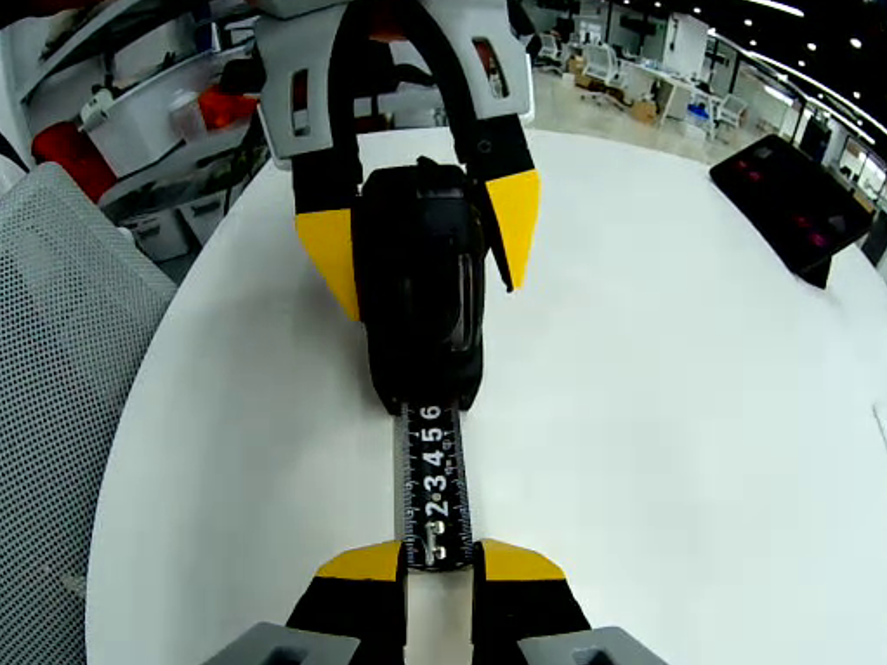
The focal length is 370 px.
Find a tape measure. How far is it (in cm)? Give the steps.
Location: (434, 487)
Edge pixels: (402, 489), (465, 486)
Apparent size = sqrt((465 - 402)^2 + (489 - 486)^2) = 63 px
Real size: about 2.3 cm
Distance = focal length * real size / apparent size = 370 * 2.3 / 63 = 13.5 cm
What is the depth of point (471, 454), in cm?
15.0
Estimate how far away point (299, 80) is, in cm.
9.7
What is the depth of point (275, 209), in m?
0.287
